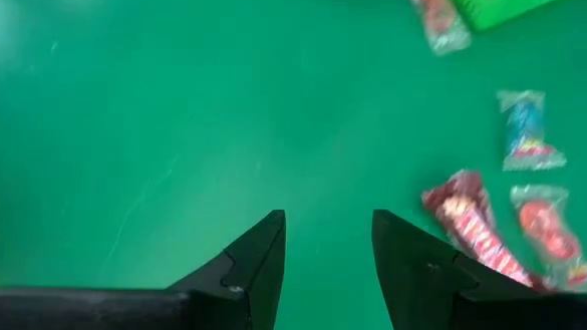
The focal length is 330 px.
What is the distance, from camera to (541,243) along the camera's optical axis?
0.760 ft

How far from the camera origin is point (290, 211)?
9.29 inches

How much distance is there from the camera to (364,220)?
23.6 cm

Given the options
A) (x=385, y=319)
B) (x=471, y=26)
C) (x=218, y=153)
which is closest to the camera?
(x=385, y=319)

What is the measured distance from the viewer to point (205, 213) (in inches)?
9.17

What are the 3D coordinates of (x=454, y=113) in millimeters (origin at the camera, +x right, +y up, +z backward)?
(130, 41, -265)

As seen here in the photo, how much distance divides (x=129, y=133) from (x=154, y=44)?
83 millimetres

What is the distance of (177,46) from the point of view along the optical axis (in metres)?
0.275

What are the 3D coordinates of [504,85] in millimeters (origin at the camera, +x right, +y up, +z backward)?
(177, 66, -275)

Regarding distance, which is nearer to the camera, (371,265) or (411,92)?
(371,265)

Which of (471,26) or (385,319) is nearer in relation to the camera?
(385,319)

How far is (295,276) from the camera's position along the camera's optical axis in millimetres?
222

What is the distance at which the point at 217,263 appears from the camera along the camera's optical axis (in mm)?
68

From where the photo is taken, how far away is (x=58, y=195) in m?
0.233

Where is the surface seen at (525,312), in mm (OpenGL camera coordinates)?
(30, -19, -42)

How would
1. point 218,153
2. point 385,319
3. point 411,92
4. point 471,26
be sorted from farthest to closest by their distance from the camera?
point 471,26
point 411,92
point 218,153
point 385,319

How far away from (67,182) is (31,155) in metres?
0.038

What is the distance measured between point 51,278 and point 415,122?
0.289 m

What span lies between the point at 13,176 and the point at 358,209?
0.258 meters

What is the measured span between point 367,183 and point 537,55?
195mm

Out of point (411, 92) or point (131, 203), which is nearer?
point (131, 203)

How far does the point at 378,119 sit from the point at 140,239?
0.200 metres

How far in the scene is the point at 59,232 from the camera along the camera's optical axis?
22.5 centimetres
